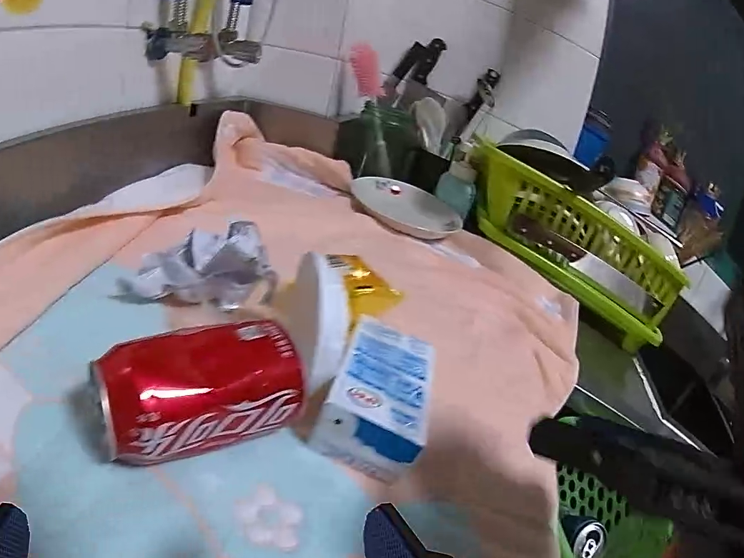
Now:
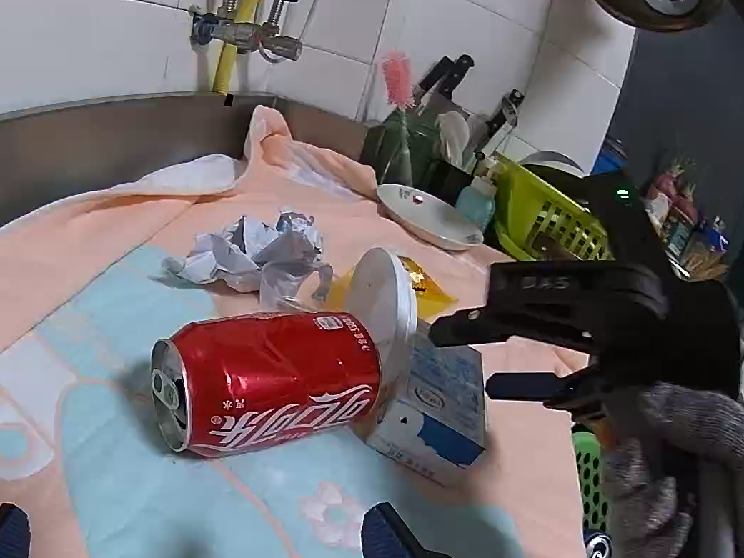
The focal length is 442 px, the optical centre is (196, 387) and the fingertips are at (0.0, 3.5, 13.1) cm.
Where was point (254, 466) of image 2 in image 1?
[189, 471]
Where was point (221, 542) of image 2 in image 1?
[152, 543]
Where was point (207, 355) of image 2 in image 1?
[127, 373]
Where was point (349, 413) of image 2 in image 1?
[277, 418]
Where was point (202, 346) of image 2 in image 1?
[125, 365]
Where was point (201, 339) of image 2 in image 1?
[124, 358]
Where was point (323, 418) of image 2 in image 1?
[248, 424]
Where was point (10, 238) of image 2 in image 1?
out of view
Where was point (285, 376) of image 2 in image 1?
[201, 388]
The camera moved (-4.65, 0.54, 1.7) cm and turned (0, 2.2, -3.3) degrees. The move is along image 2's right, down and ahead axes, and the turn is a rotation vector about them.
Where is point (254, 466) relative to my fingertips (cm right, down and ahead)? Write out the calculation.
In image 1: (189, 471)
Lens distortion: small
With the camera's turn undone = (189, 471) rotated by (0, -2.2, 3.3) degrees = (167, 470)
Shift in x = 167 - 254 = -87 px
Pixels from centre = 167 - 196 = -29 px
Depth = (focal length × move right - pixels from centre × move ahead) / shift = (442 × (-4.65) - (-29) × 1.7) / (-87) = (-2055.3 - (-49.3)) / (-87) = -2006 / (-87) = 23.1 cm
Right of the camera = (x - centre x) × depth / focal length = (254 - 196) × 23.1 / 442 = 3.0 cm
Down from the camera = (y - centre y) × depth / focal length = (466 - 387) × 23.1 / 442 = 4.1 cm
Offset = (right, down, depth) - fingertips = (3.0, 4.1, 23.1) - (0.0, 3.5, 13.1) = (3.0, 0.6, 10.0) cm
Between the fingers? no
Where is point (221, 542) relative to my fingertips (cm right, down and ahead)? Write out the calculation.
In image 1: (152, 543)
Lens distortion: small
With the camera's turn undone = (152, 543) rotated by (0, -2.2, 3.3) degrees = (126, 540)
Shift in x = 126 - 221 = -95 px
Pixels from centre = 126 - 196 = -70 px
Depth = (focal length × move right - pixels from centre × move ahead) / shift = (442 × (-4.65) - (-70) × 1.7) / (-95) = (-2055.3 - (-119)) / (-95) = -1936.3 / (-95) = 20.4 cm
Right of the camera ≈ 1.2 cm
Down from the camera ≈ 7.5 cm
Offset = (right, down, depth) - fingertips = (1.2, 7.5, 20.4) - (0.0, 3.5, 13.1) = (1.2, 4.0, 7.3) cm
Between the fingers? no
